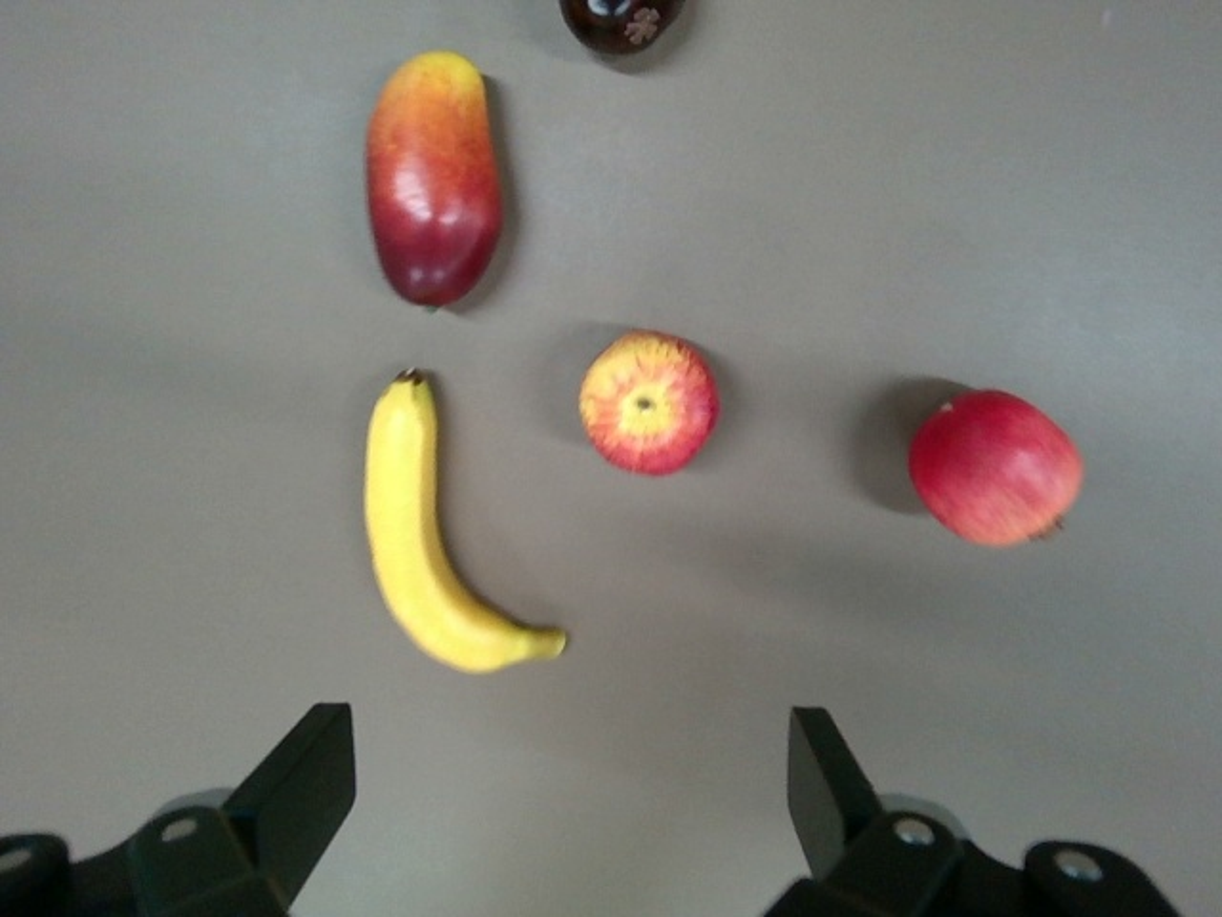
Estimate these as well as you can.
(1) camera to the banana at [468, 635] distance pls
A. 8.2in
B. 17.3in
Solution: B
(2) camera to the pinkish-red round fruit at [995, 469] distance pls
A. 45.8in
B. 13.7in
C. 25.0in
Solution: B
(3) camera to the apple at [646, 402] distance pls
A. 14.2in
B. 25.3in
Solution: A
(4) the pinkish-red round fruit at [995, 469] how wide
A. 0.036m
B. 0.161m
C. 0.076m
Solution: C
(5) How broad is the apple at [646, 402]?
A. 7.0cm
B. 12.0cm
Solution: A
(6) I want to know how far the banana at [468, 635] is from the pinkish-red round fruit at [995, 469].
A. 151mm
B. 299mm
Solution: B
